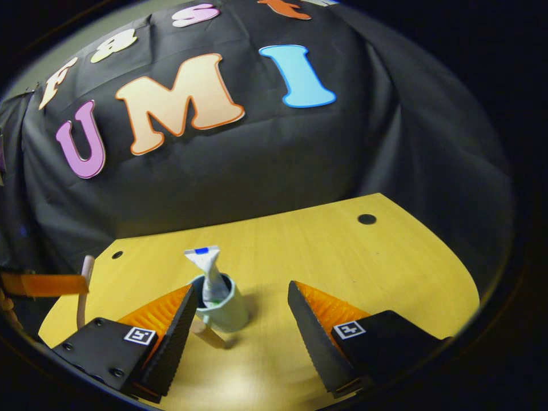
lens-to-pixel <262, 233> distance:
48.7 cm
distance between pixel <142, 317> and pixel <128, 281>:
44.0 cm
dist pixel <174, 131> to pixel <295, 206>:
45.8 cm
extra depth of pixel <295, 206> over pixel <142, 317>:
52.6 cm
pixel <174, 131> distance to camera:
42.6 cm
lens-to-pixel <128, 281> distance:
33.5 cm
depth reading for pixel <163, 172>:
47.6 cm
